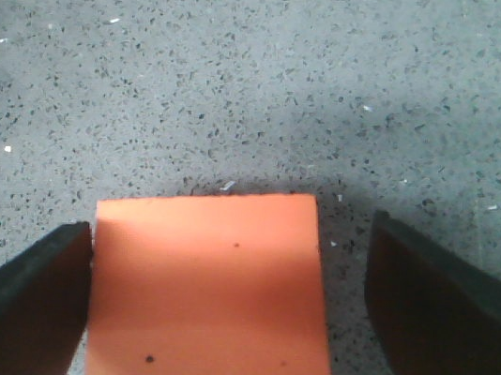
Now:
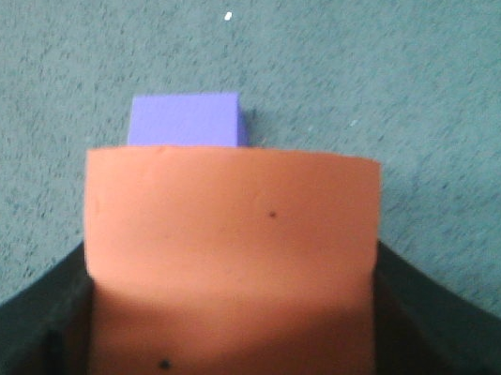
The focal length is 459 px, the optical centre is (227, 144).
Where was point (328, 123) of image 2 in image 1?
[75, 18]
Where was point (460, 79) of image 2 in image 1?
out of view
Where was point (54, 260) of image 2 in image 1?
out of view
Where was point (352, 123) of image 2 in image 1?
[106, 20]
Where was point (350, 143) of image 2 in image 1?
[96, 49]
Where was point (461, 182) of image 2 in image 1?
[225, 109]
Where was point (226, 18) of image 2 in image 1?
out of view
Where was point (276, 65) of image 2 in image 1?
out of view
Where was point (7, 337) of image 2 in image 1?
on the gripper
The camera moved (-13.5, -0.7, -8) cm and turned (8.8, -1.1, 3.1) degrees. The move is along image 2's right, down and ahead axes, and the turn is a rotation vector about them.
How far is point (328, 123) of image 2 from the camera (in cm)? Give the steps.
Match in image 1: (75, 18)
Lens distortion: small
Without the rotation = (75, 18) rotated by (-8.8, 1.1, -3.1) degrees = (84, 100)
Shift in x = 84 - 328 = -244 px
Pixels from centre = 84 - 227 = -143 px
Depth = (focal length * move right - pixels from centre * move ahead) / shift = (459 * (-13.5) - (-143) * (-8)) / (-244) = (-6196.5 - 1144) / (-244) = -7340.5 / (-244) = 30.1 cm
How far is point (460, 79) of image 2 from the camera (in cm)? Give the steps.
Match in image 1: out of view, so can't triangulate
Depth by eye ~ 30.4 cm
